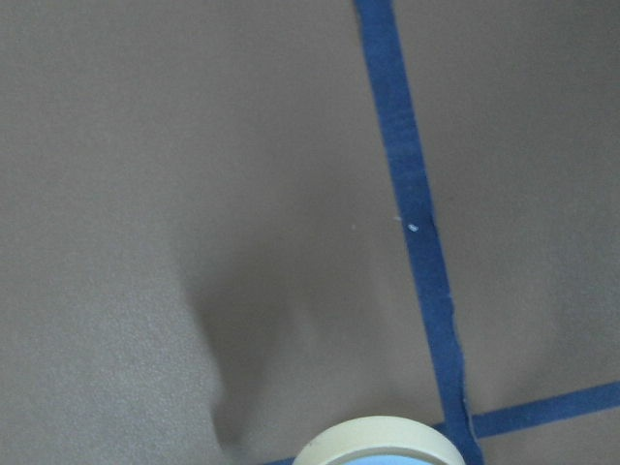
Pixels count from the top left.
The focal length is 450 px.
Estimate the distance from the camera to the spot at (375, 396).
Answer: 15.1cm.
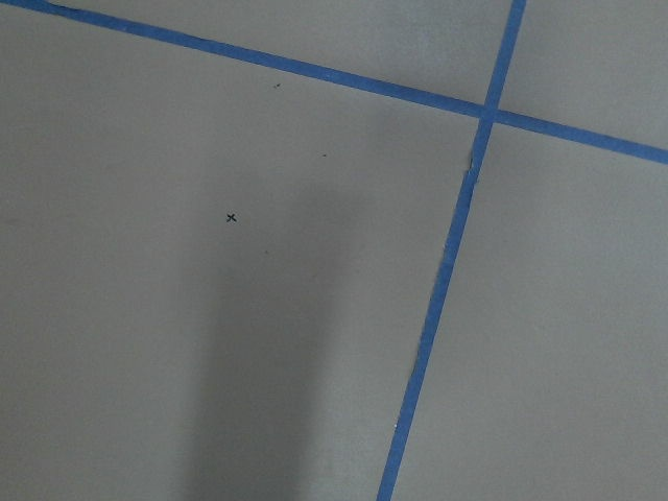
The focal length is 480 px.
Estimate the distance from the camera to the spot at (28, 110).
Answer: 37.3cm.
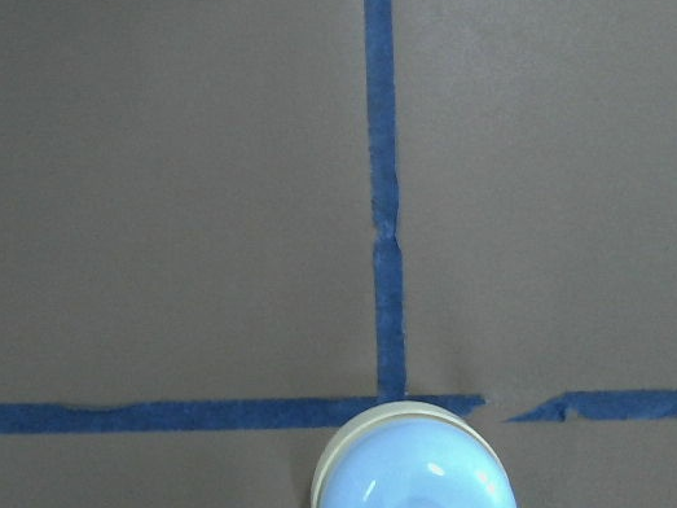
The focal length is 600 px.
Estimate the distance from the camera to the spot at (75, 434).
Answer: 19.8cm.
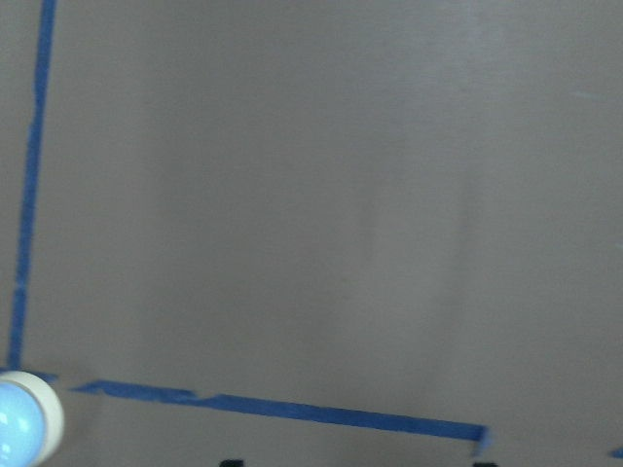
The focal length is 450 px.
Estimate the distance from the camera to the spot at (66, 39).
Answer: 31.3cm.
